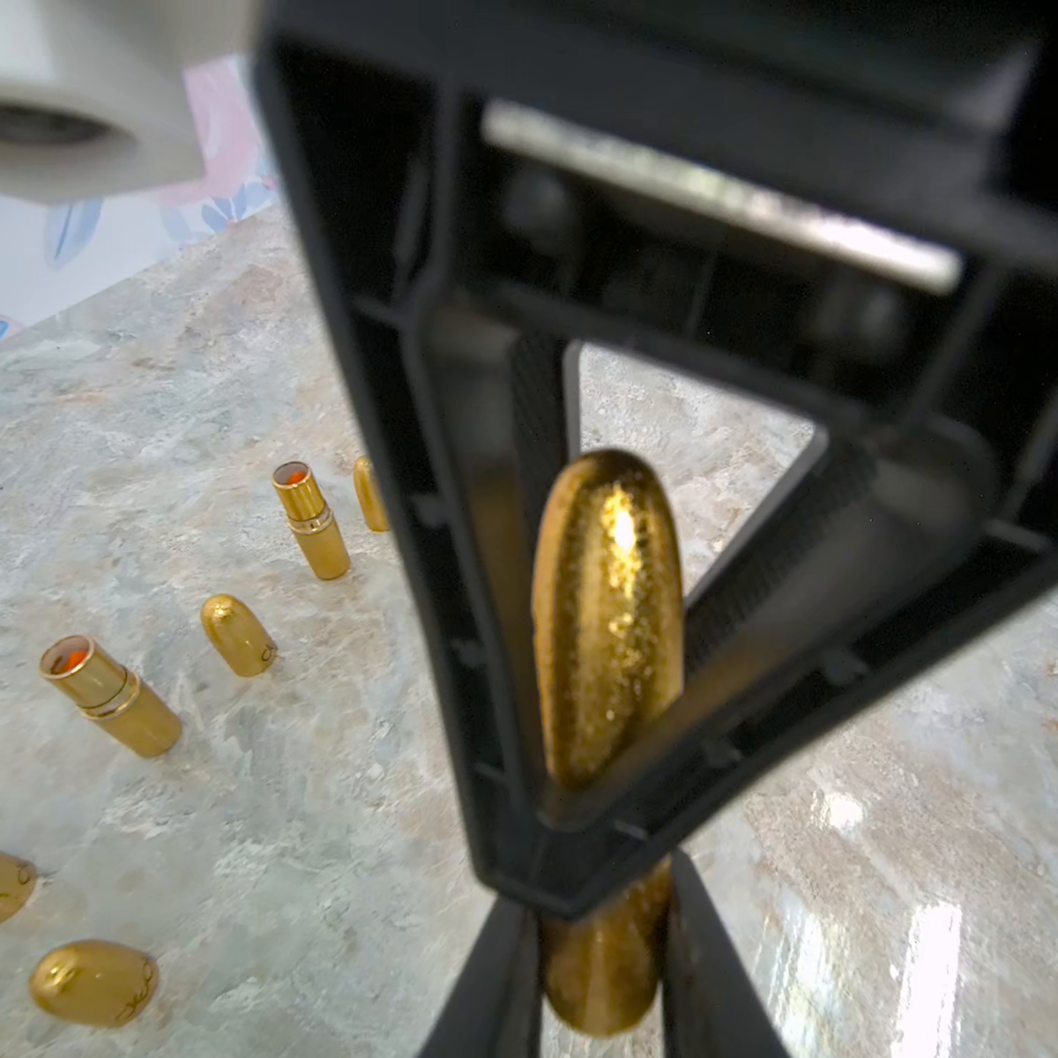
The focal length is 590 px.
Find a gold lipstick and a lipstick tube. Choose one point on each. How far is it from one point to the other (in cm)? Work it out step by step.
Gold lipstick: pixel (312, 523), depth ≈ 27.3 cm
Lipstick tube: pixel (113, 696), depth ≈ 21.4 cm
Gap in the image plane ≈ 7.4 cm
Depth gap = 27.3 − 21.4 = 5.9 cm
Distance = √(gap in the image plane² + depth gap²) = √(7.4² + 5.9²) = 9.5 cm
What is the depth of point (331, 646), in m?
0.276
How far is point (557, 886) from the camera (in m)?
0.065
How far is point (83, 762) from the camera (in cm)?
23.9
